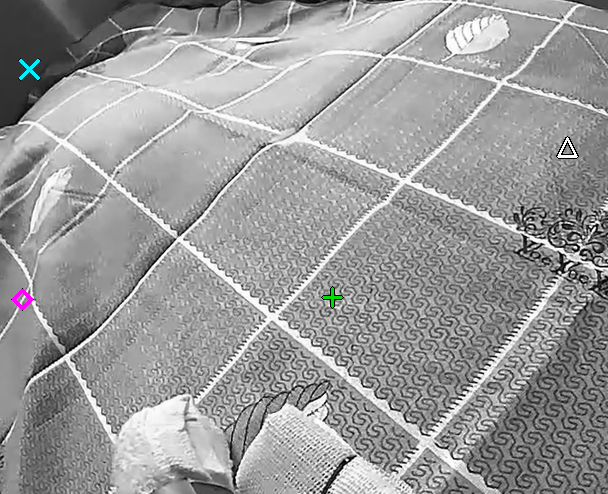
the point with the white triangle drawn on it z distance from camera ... 25.8cm
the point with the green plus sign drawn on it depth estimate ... 25.5cm
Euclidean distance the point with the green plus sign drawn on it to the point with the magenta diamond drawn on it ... 25.2cm
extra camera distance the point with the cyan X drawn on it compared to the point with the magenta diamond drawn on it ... 40.9cm
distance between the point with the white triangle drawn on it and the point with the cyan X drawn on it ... 82.3cm
